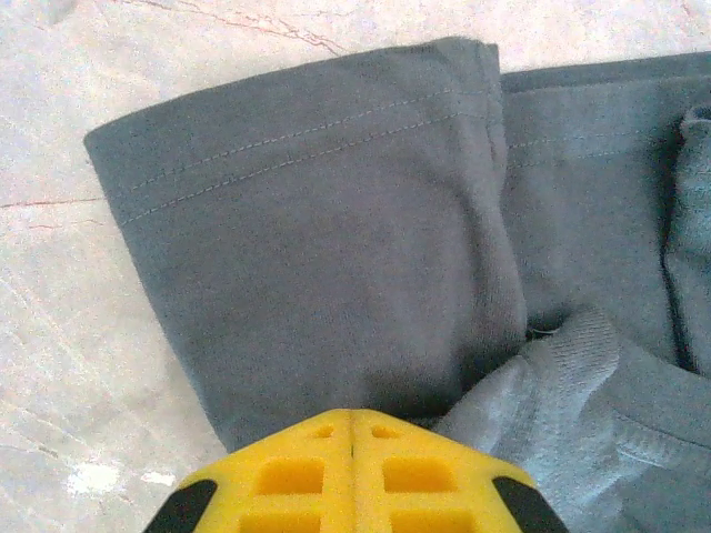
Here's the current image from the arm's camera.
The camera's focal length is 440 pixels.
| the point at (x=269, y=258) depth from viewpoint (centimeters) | 10.6 |
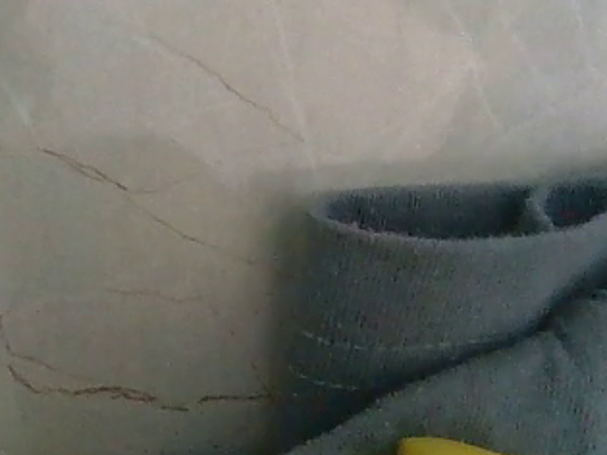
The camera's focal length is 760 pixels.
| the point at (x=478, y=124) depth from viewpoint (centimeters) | 10.6 |
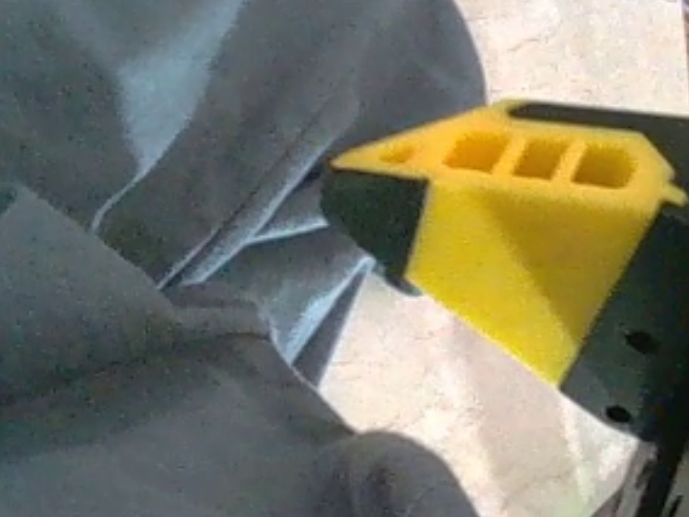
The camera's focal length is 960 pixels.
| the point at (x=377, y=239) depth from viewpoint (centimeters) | 18.3 |
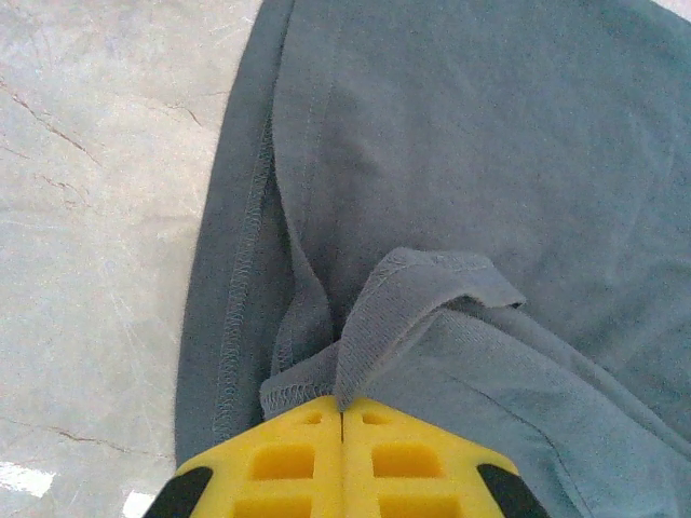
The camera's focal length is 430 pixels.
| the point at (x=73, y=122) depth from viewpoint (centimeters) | 14.7 |
